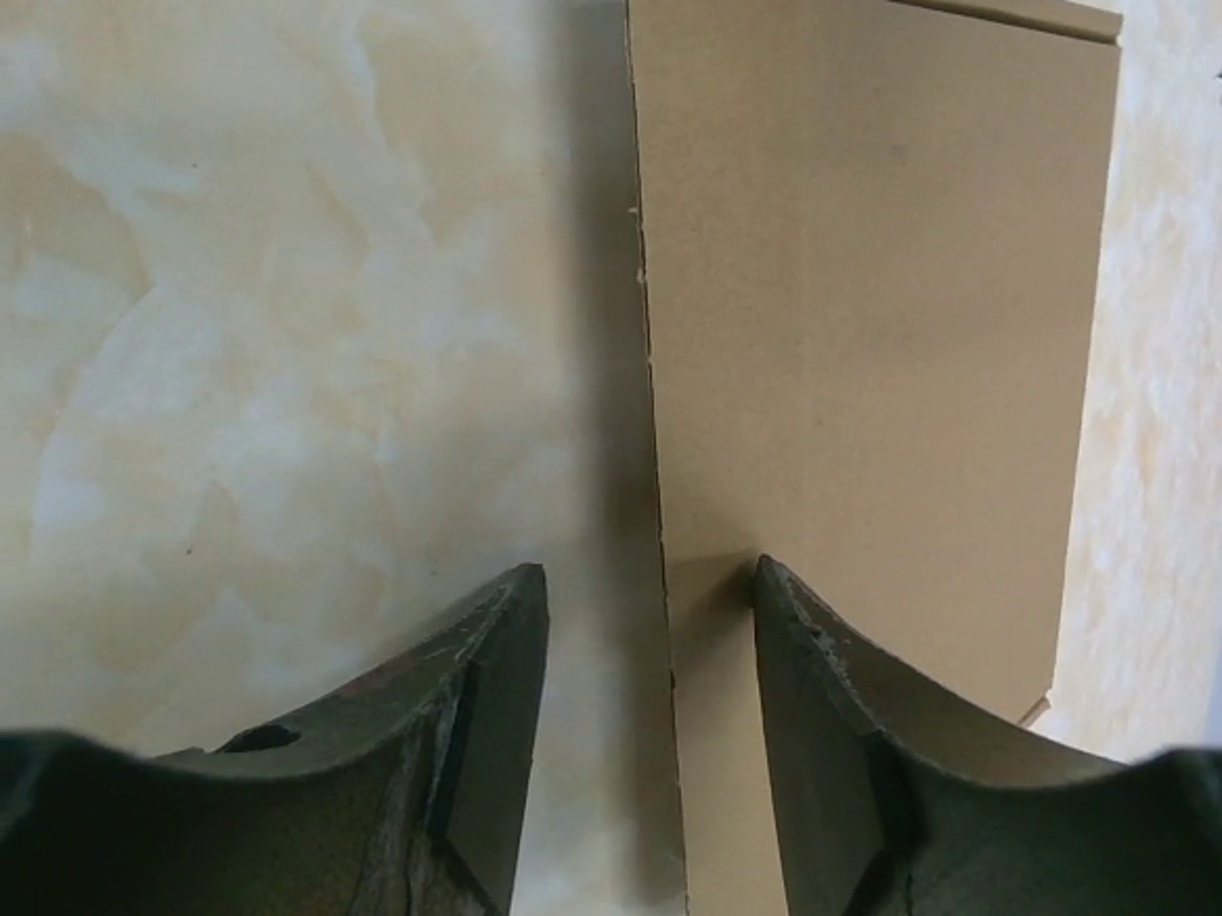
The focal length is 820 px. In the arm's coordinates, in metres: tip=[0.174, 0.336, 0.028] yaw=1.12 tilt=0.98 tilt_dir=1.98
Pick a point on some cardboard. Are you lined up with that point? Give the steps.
Cardboard: at (873, 137)
Going straight down, the gripper lands at: (649, 581)
Offset right in the image: about 0.048 m
Offset up in the image: about 0.082 m
Image right, in the arm's axes = (cos(yaw), sin(yaw)) = (cos(1.12), sin(1.12)) = (0.436, 0.900)
Image up, in the arm's axes = (-sin(yaw), cos(yaw)) = (-0.900, 0.436)
Move = offset right * image right + offset up * image up = 0.048 * (0.436, 0.900) + 0.082 * (-0.900, 0.436) = (-0.053, 0.079) m
Goal = tip + move = (0.174, 0.336) + (-0.053, 0.079) = (0.121, 0.415) m
Distance to move = sqrt((-0.053)^2 + 0.079^2) = 0.095 m
Lined up (within 0.02 m)? 0.095 >= 0.02, so no
